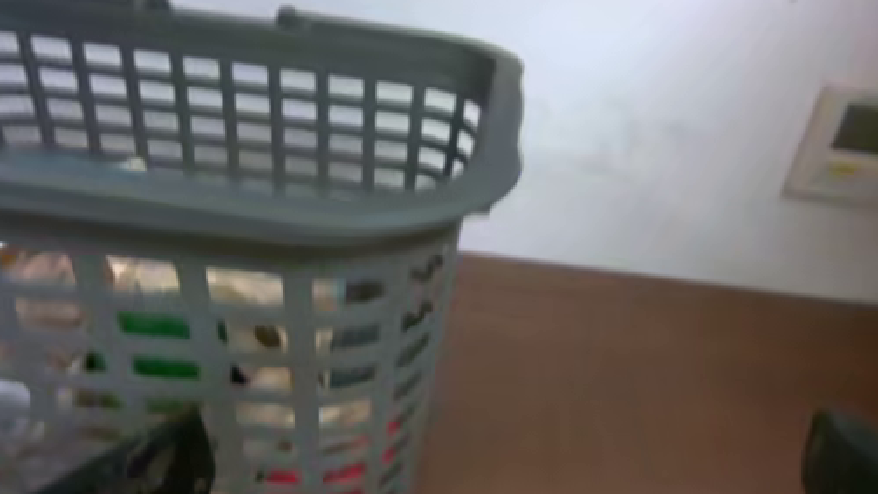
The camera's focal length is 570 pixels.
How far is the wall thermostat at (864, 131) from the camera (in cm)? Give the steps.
Real size: about 12.3 cm
Edge pixels: (856, 200), (870, 91)
Size in the image = sqrt((870 - 856)^2 + (200 - 91)^2) = 110 px
Depth = focal length * real size / size in the image = 570 * 12.3 / 110 = 63.7 cm
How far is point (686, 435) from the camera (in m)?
0.48
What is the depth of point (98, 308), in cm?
20.1
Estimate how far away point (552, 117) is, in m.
0.61
